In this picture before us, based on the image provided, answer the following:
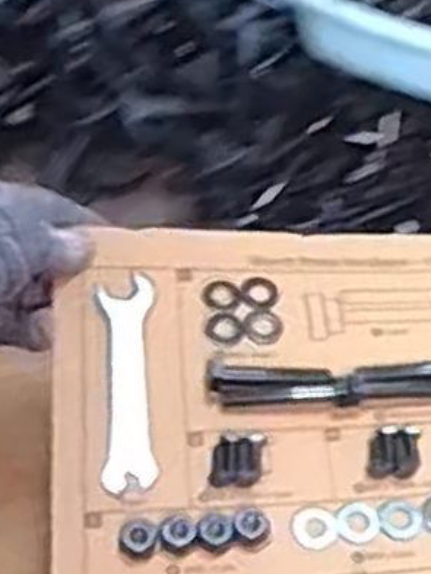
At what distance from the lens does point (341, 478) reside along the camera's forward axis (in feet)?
1.501

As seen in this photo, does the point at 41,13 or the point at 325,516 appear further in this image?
the point at 41,13

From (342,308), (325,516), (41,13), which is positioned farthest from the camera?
(41,13)

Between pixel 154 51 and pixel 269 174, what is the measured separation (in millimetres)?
143

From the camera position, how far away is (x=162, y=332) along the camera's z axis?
496mm

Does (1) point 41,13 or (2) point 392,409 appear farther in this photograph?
(1) point 41,13

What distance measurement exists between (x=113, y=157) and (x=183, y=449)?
366 mm

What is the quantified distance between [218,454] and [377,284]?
137 millimetres

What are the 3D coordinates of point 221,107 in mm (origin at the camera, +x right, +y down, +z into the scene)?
(6, -130, 758)

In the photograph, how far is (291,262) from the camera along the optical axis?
0.540m

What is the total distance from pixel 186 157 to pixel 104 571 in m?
0.417

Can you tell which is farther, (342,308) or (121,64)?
(121,64)

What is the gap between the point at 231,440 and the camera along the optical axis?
46.2 centimetres

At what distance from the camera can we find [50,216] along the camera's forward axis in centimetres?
52.4

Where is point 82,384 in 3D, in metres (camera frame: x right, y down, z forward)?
(-0.061, 0.046, 0.473)

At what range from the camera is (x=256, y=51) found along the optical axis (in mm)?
793

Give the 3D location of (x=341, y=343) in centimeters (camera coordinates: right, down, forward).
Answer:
(6.4, 2.9, 50.6)

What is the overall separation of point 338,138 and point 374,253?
0.223 m

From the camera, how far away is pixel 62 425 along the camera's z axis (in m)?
0.461

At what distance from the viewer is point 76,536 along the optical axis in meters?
0.435

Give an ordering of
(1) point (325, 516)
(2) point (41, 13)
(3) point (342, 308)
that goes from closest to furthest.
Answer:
(1) point (325, 516) < (3) point (342, 308) < (2) point (41, 13)

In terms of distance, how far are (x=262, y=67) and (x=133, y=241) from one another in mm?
313

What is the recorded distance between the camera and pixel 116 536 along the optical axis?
0.436 meters
